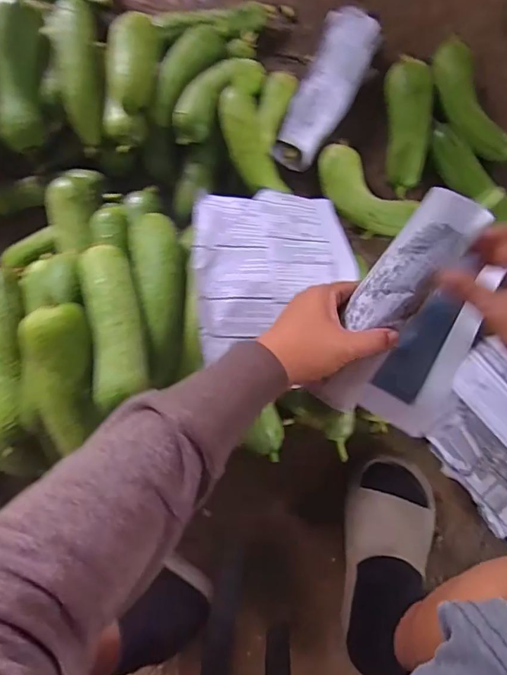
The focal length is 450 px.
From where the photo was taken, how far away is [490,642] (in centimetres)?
20.4

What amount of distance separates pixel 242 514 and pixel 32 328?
0.38 m

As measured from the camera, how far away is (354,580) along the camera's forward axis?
0.54 m

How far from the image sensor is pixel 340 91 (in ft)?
1.97

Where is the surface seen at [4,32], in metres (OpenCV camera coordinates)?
(-0.309, -0.379, 0.552)

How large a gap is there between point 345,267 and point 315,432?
0.760ft

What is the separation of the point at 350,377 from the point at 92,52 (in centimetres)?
52.8

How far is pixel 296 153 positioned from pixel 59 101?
0.32 metres

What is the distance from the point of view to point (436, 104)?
60.1 centimetres

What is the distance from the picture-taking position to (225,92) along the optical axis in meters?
0.57

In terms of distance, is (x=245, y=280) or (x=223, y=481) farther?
(x=223, y=481)

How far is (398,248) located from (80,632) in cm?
33.1

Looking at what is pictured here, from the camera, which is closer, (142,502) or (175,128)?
(142,502)

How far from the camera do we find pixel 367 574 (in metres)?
0.54

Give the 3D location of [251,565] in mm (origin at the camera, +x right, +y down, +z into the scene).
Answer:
(-2, 302, 597)

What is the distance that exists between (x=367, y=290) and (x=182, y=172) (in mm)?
352

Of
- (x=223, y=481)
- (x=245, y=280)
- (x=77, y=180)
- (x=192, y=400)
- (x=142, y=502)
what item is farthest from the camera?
(x=223, y=481)

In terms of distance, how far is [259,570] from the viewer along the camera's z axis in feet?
1.95

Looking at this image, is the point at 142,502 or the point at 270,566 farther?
the point at 270,566

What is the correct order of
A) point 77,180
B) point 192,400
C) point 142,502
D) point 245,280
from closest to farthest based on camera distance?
point 142,502 < point 192,400 < point 245,280 < point 77,180

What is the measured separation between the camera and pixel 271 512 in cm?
61.3

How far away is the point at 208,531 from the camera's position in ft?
1.98

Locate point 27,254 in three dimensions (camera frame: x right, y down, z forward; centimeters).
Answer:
(-29.5, -10.8, 58.3)
